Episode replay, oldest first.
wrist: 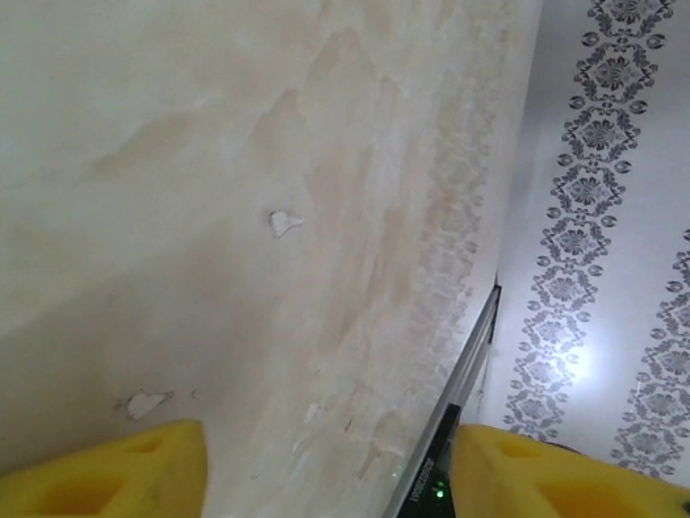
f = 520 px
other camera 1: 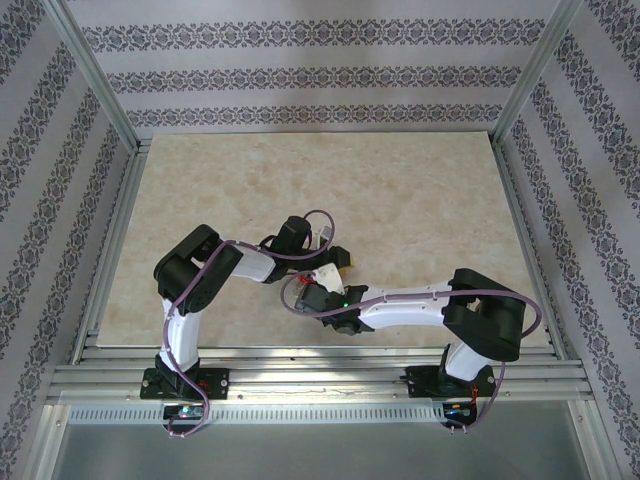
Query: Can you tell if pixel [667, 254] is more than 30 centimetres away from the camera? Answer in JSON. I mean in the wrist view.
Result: {"value": true}
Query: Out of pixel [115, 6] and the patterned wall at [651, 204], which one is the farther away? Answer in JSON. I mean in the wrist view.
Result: {"value": "patterned wall at [651, 204]"}
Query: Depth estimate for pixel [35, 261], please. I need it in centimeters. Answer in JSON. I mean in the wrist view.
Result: {"value_cm": 6.7}
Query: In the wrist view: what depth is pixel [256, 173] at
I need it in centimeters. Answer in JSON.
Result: {"value_cm": 11.1}
